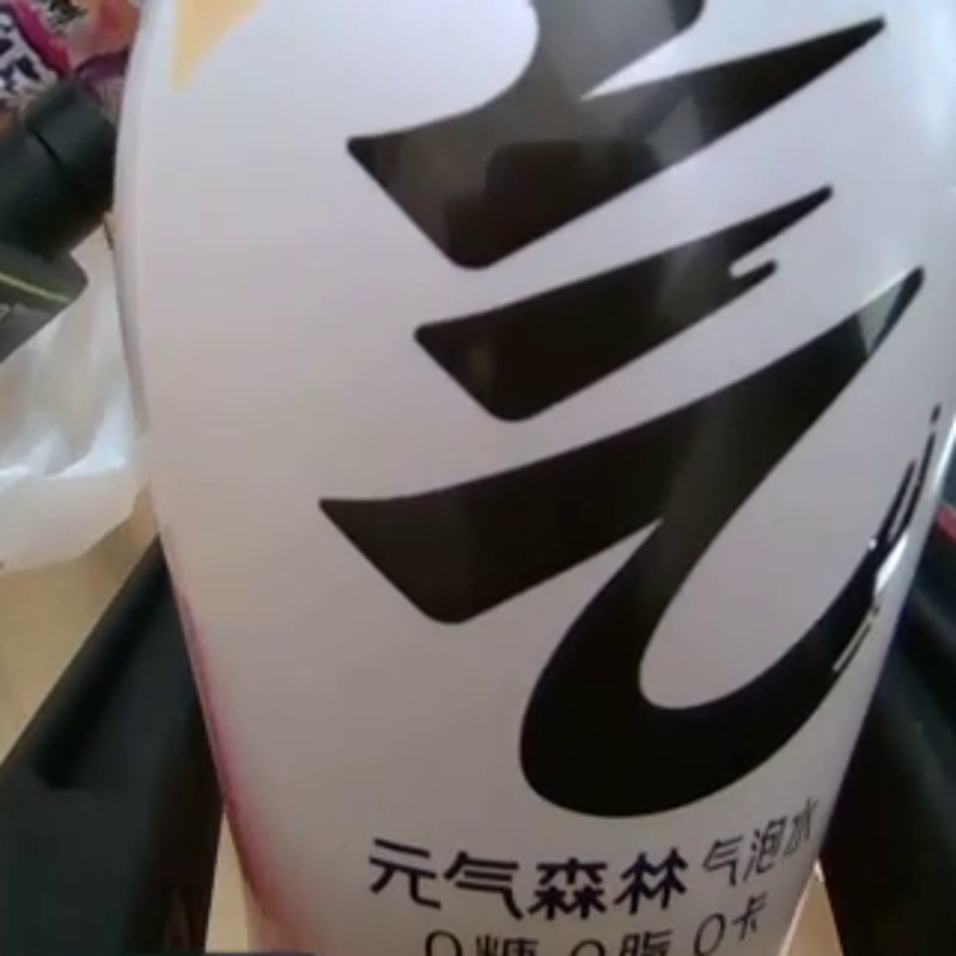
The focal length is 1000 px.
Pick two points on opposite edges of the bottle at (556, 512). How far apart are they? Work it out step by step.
Actual size: about 5.5 cm
Opposite edges: (159, 512), (933, 512)
Size in pixels = 933 - 159 = 774 px
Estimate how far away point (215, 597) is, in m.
0.07
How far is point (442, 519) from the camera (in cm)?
6.1
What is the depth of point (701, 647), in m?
0.07
